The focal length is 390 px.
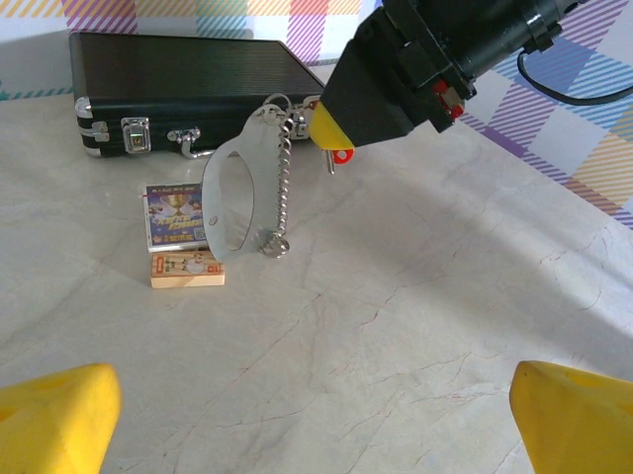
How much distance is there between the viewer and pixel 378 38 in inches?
8.01

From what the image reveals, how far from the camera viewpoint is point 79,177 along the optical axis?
40.0 centimetres

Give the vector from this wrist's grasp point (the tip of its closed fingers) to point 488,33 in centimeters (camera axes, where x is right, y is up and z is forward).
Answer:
(8.3, 13.3, 9.0)

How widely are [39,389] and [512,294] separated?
1.399 ft

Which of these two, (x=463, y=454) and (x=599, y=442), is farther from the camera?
(x=463, y=454)

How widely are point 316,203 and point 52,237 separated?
260mm

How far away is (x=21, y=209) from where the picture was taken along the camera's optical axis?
35.4 centimetres

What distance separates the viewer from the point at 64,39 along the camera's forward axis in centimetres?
49.2

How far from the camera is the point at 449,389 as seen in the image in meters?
0.313

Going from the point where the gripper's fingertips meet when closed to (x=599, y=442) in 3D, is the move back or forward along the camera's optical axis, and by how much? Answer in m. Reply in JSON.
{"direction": "back", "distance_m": 0.026}

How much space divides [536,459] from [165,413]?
237 mm

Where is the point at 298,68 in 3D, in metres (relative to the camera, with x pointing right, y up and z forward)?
(-0.018, 0.237, 0.540)

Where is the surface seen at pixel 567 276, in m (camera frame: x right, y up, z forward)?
(0.299, -0.044, 0.449)

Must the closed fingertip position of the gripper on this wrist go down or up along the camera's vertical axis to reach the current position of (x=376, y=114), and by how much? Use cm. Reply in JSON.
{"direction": "up", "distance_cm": 10.6}

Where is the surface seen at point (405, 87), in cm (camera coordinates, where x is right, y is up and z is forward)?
(5.1, 8.2, 21.0)

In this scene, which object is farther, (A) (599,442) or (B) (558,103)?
(B) (558,103)

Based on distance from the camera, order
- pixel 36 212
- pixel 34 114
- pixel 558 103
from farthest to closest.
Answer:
pixel 558 103 > pixel 34 114 > pixel 36 212

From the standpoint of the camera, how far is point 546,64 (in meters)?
0.642

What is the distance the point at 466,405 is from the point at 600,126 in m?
0.550

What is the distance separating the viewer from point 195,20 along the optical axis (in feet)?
1.899

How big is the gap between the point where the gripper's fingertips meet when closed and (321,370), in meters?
0.221

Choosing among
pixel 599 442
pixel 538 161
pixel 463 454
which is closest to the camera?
pixel 599 442

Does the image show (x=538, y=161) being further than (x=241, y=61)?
Yes

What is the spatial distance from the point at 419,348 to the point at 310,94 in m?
0.326

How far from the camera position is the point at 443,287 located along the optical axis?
394mm

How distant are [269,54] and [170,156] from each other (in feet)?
0.731

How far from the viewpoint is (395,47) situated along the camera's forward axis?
0.665ft
